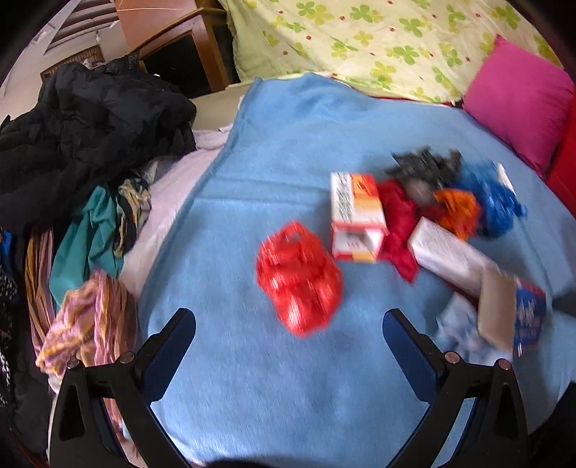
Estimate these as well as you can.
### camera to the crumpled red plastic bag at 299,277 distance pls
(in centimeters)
Roughly 16.1 centimeters

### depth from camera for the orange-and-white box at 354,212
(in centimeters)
Roughly 18.9 centimeters

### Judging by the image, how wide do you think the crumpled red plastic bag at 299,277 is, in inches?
Roughly 2.3 inches

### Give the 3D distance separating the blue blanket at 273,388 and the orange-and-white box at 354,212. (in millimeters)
Roughly 169 millimeters

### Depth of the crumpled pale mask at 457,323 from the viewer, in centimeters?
Roughly 13.6 centimeters

